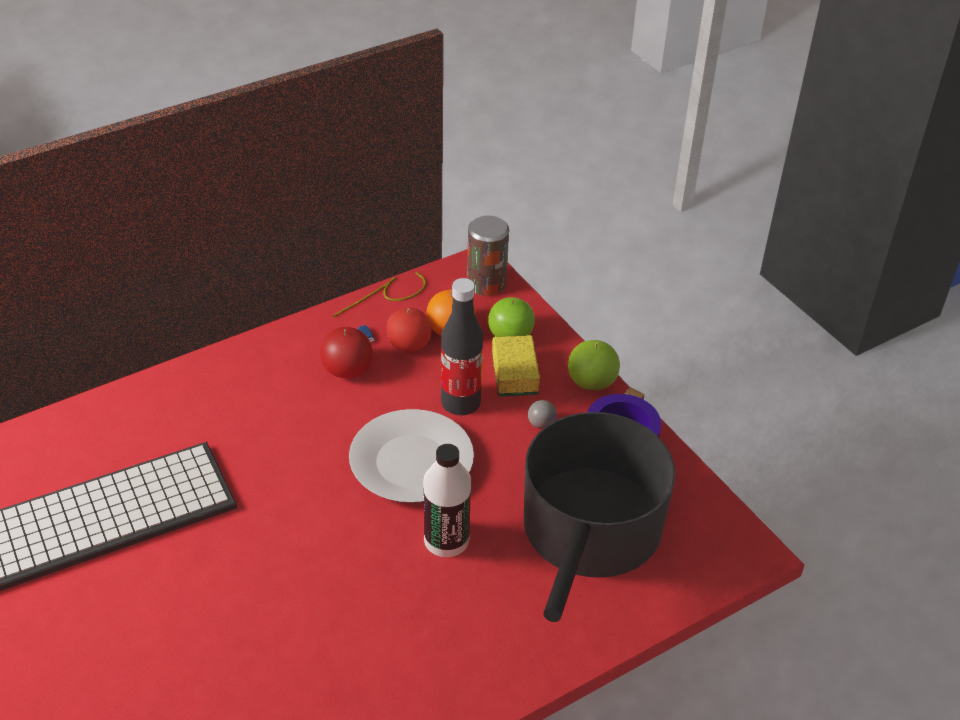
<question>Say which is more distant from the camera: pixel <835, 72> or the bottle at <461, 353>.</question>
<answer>Pixel <835, 72></answer>
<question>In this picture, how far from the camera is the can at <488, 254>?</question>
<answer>2.12 m</answer>
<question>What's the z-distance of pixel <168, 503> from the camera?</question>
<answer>1.83 m</answer>
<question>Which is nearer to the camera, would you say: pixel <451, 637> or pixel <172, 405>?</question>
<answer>Pixel <451, 637></answer>
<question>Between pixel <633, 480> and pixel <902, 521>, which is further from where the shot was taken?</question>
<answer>Pixel <902, 521></answer>
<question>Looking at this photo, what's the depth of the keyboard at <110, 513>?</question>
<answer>1.82 m</answer>
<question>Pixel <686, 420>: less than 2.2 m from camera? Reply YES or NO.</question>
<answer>NO</answer>
